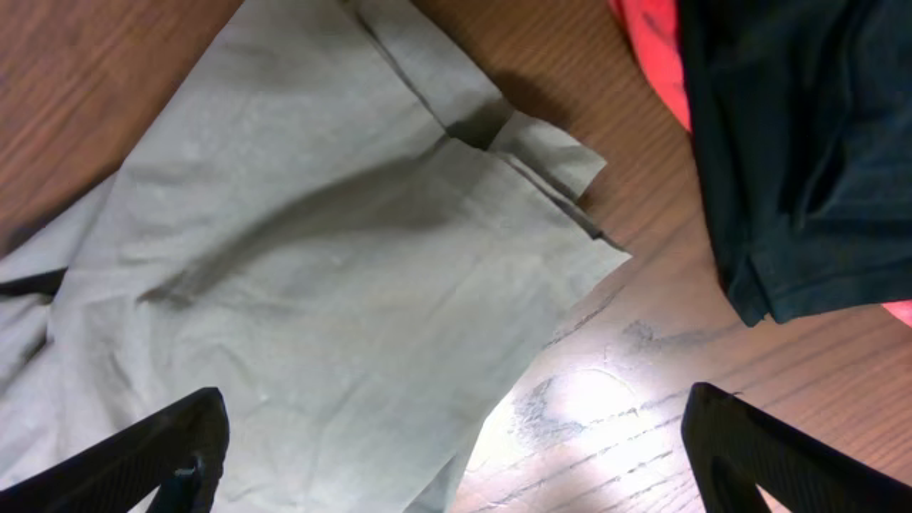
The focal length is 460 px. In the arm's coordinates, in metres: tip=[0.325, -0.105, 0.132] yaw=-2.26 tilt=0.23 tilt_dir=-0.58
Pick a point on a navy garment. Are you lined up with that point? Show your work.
Navy garment: pixel (800, 63)
Where the gripper would land: (460, 281)
Gap right in the picture ≈ 0.136 m
Gap up in the picture ≈ 0.093 m
Picture right, in the arm's axes = (cos(yaw), sin(yaw)) = (cos(-2.26), sin(-2.26)) = (-0.636, -0.772)
Picture up, in the arm's axes = (-sin(yaw), cos(yaw)) = (0.772, -0.636)
Move = gap right · picture right + gap up · picture up = 0.136 · (-0.636, -0.772) + 0.093 · (0.772, -0.636) = (-0.015, -0.164) m
Target = tip + move = (0.325, -0.105) + (-0.015, -0.164) = (0.310, -0.269) m
Distance to move = √((-0.015)² + (-0.164)²) = 0.165 m
Lined up (within 0.02 m)? 0.165 ≥ 0.02, so no
